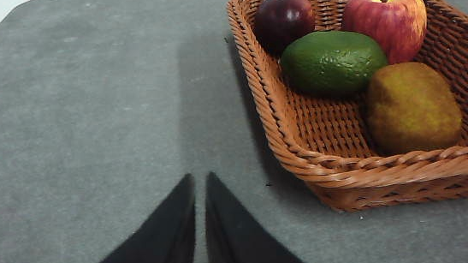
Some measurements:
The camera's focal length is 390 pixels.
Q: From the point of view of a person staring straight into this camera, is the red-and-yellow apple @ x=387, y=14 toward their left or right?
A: Left
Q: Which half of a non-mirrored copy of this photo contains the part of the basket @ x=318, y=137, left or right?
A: Right
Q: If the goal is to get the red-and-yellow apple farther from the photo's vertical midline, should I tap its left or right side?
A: Left
